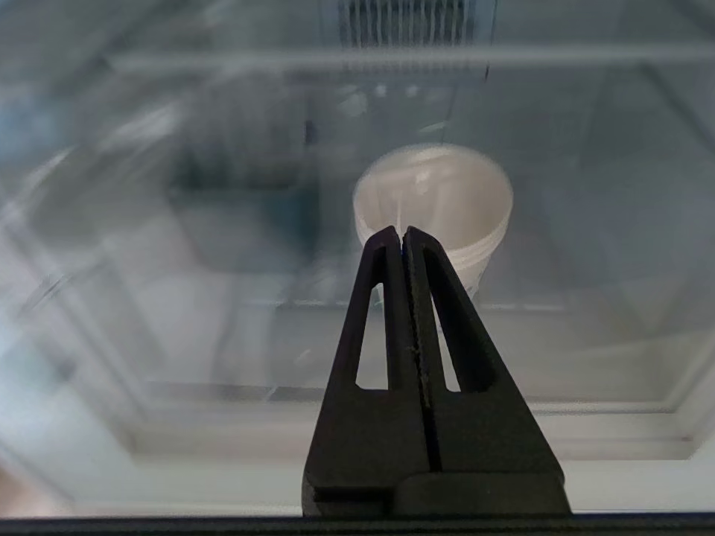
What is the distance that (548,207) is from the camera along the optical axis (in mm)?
362

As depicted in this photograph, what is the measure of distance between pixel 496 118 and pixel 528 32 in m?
0.061

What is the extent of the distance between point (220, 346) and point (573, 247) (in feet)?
0.816

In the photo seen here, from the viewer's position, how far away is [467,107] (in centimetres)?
37.1

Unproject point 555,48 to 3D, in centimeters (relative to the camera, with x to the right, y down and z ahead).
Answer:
(13.8, -15.2, 33.5)

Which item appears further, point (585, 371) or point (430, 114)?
point (430, 114)

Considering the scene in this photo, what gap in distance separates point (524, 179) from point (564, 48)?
0.319ft

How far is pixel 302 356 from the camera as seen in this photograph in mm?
302

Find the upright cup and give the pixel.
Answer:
(433, 193)

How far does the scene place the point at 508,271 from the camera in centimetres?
33.4

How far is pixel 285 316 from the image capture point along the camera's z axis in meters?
0.324

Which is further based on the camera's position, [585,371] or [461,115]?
[461,115]

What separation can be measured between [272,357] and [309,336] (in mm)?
26

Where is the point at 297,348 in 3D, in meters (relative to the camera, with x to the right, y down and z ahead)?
(-0.038, 0.051, 0.306)

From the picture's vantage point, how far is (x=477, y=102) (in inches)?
14.46

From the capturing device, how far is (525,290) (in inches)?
12.65

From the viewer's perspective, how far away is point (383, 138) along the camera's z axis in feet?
1.265
